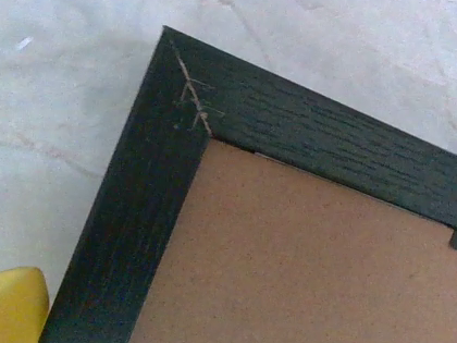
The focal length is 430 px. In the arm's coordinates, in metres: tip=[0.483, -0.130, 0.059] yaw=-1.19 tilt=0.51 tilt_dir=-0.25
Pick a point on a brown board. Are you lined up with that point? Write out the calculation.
Brown board: pixel (295, 283)
Where the gripper would land: (235, 254)
Gap right in the image ≈ 0.018 m
Gap up in the image ≈ -0.012 m
Image right, in the arm's axes = (cos(yaw), sin(yaw)) = (cos(-1.19), sin(-1.19)) = (0.372, -0.928)
Image up, in the arm's axes = (-sin(yaw), cos(yaw)) = (0.928, 0.372)
Move = gap right × image right + gap up × image up = 0.018 × (0.372, -0.928) + (-0.012) × (0.928, 0.372) = (-0.004, -0.021) m
New position = tip + move = (0.483, -0.130) + (-0.004, -0.021) = (0.479, -0.151) m
Length of the move = √((-0.004)² + (-0.021)²) = 0.021 m
Lined up (within 0.02 m)? 0.021 ≥ 0.02, so no
